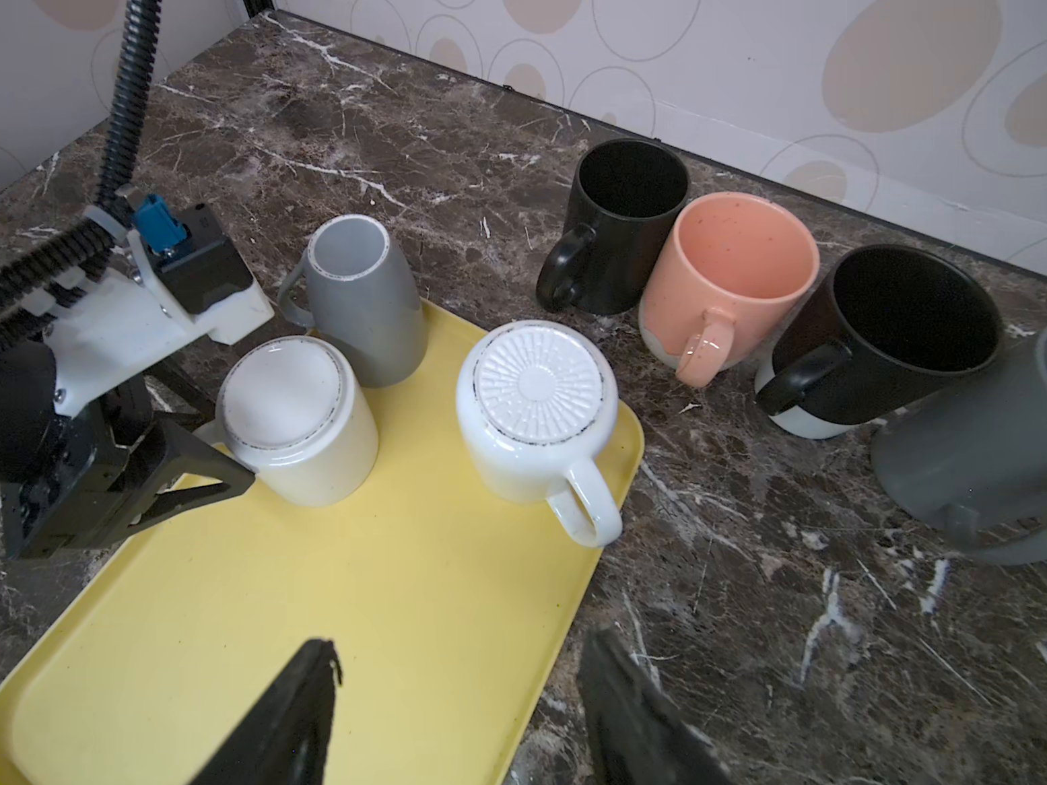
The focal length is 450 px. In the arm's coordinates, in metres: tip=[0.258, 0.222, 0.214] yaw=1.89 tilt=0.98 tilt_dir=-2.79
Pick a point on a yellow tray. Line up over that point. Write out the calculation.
Yellow tray: at (372, 615)
Spot straight below the gripper: (469, 667)
Error right in the picture ≈ -0.060 m
Error up in the picture ≈ 0.027 m
Picture right, in the arm's axes = (cos(yaw), sin(yaw)) = (cos(1.89), sin(1.89)) = (-0.314, 0.949)
Picture up, in the arm's axes = (-sin(yaw), cos(yaw)) = (-0.949, -0.314)
Move = error right * picture right + error up * picture up = -0.060 * (-0.314, 0.949) + 0.027 * (-0.949, -0.314) = (-0.007, -0.065) m
New position = tip + move = (0.258, 0.222) + (-0.007, -0.065) = (0.251, 0.157) m
Length of the move = sqrt((-0.007)^2 + (-0.065)^2) = 0.065 m
Lined up already (within 0.02 m)? 0.065 >= 0.02, so no
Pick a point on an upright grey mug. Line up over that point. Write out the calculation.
Upright grey mug: at (362, 300)
Spot straight below the gripper: (469, 667)
Error right in the picture ≈ -0.062 m
Error up in the picture ≈ 0.187 m
Picture right, in the arm's axes = (cos(yaw), sin(yaw)) = (cos(1.89), sin(1.89)) = (-0.314, 0.949)
Picture up, in the arm's axes = (-sin(yaw), cos(yaw)) = (-0.949, -0.314)
Move = error right * picture right + error up * picture up = -0.062 * (-0.314, 0.949) + 0.187 * (-0.949, -0.314) = (-0.158, -0.118) m
New position = tip + move = (0.258, 0.222) + (-0.158, -0.118) = (0.100, 0.104) m
Length of the move = sqrt((-0.158)^2 + (-0.118)^2) = 0.197 m
Lined up already (within 0.02 m)? 0.197 >= 0.02, so no
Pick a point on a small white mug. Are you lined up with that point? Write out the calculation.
Small white mug: at (295, 433)
Spot straight below the gripper: (469, 667)
Error right in the picture ≈ -0.096 m
Error up in the picture ≈ 0.109 m
Picture right, in the arm's axes = (cos(yaw), sin(yaw)) = (cos(1.89), sin(1.89)) = (-0.314, 0.949)
Picture up, in the arm's axes = (-sin(yaw), cos(yaw)) = (-0.949, -0.314)
Move = error right * picture right + error up * picture up = -0.096 * (-0.314, 0.949) + 0.109 * (-0.949, -0.314) = (-0.073, -0.125) m
New position = tip + move = (0.258, 0.222) + (-0.073, -0.125) = (0.185, 0.097) m
Length of the move = sqrt((-0.073)^2 + (-0.125)^2) = 0.145 m
Lined up (within 0.02 m)? 0.145 >= 0.02, so no
